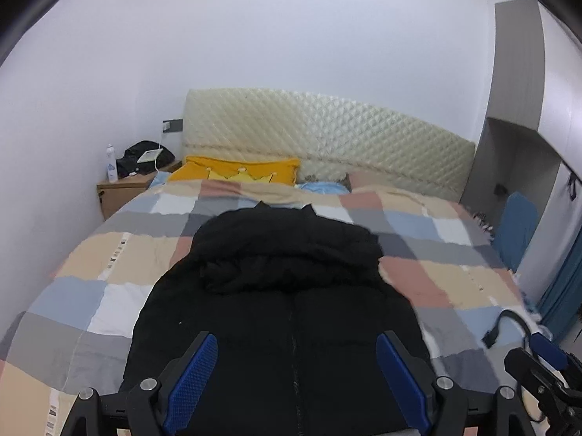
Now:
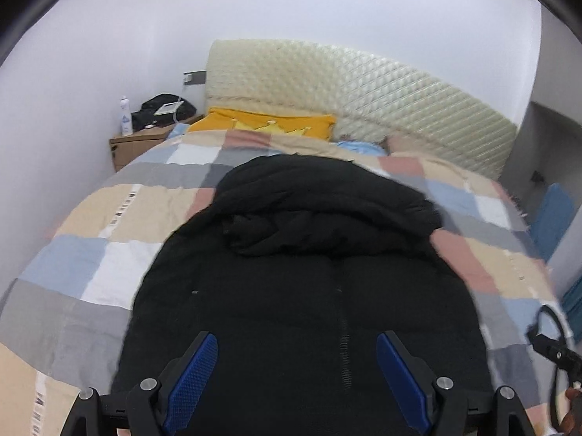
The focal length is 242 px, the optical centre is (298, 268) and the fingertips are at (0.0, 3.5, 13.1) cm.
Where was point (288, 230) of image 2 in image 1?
[249, 272]
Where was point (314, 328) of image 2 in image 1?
[271, 348]
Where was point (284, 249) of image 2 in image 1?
[247, 287]
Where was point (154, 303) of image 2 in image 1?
[149, 332]
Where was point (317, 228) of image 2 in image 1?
[272, 269]
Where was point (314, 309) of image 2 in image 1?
[271, 333]
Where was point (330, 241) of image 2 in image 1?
[283, 279]
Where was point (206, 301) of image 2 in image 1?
[190, 329]
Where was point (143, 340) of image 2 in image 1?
[143, 361]
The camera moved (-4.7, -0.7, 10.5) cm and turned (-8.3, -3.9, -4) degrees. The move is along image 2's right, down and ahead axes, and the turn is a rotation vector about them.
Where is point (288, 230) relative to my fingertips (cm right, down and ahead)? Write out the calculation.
Match in image 1: (249, 272)
Lens distortion: small
Corrected for the turn = (249, 272) rotated by (8.3, 3.9, 4) degrees = (267, 234)
Shift in x = 267 - 288 = -21 px
Pixels from centre = 267 - 298 = -31 px
Depth = (focal length * move right - pixels from centre * move ahead) / shift = (242 * (-4.7) - (-31) * 10.5) / (-21) = (-1137.4 - (-325.5)) / (-21) = -811.9 / (-21) = 38.7 cm
Right of the camera = (x - centre x) * depth / focal length = (288 - 298) * 38.7 / 242 = -1.6 cm
Down from the camera = (y - centre y) * depth / focal length = (230 - 268) * 38.7 / 242 = -6.1 cm
From the fingertips = (right, down, depth) - fingertips = (-1.6, -6.1, 38.7) - (0.0, 3.5, 13.1) = (-1.6, -9.6, 25.6) cm
If I closed now, would that point be between the fingertips? no
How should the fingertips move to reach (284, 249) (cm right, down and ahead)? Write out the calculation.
Match in image 1: (247, 287)
Lens distortion: too large to triangulate
Depth ~ 38.6 cm
Right of the camera = (x - centre x) * depth / focal length = (284 - 298) * 38.6 / 242 = -2.2 cm
Down from the camera = (y - centre y) * depth / focal length = (249 - 268) * 38.6 / 242 = -3.0 cm
From the fingertips = (right, down, depth) - fingertips = (-2.2, -3.0, 38.6) - (0.0, 3.5, 13.1) = (-2.2, -6.5, 25.5) cm
If I closed now, would that point be between the fingertips? no
